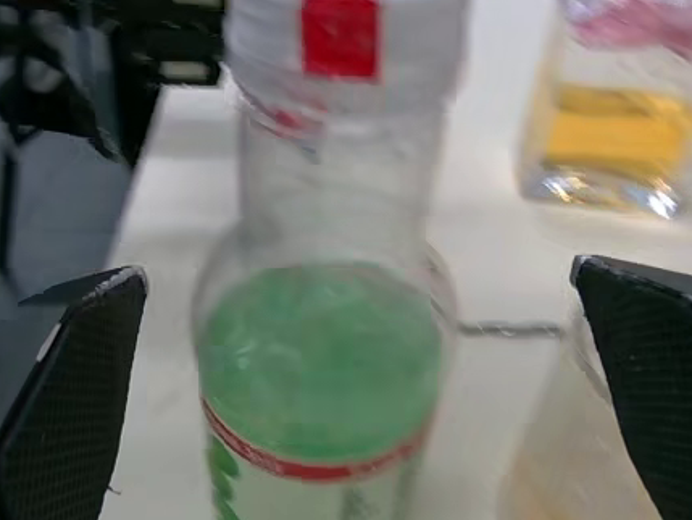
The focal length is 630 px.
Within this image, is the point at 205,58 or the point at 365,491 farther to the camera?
the point at 205,58

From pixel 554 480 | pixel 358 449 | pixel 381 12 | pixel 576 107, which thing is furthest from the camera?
pixel 576 107

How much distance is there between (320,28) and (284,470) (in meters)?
0.096

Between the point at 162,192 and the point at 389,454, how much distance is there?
0.249 m

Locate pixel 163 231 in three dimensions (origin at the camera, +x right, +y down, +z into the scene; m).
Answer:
(-0.096, -0.015, 0.328)

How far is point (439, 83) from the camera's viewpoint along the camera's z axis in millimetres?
97

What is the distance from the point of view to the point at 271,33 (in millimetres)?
89

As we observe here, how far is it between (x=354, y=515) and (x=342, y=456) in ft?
0.080

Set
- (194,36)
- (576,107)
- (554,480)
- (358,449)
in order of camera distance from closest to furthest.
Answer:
(358,449) → (554,480) → (194,36) → (576,107)

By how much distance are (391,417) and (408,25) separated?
0.276 feet

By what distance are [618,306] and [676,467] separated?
0.076ft

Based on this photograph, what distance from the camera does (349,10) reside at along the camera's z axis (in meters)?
0.084

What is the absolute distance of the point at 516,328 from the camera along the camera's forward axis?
31.1cm

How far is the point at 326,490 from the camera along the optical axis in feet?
0.476

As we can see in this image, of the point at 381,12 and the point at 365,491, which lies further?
the point at 365,491

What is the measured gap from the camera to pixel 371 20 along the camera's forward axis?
3.36 inches

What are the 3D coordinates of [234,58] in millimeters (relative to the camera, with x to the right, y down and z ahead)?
(-18, -32, 99)

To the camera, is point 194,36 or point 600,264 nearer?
point 600,264

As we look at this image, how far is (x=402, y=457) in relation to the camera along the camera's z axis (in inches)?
5.94

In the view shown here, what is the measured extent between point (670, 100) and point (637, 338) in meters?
0.308

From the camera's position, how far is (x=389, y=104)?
0.095 m

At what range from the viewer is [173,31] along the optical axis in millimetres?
279

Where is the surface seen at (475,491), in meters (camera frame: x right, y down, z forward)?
(0.048, 0.086, 0.244)
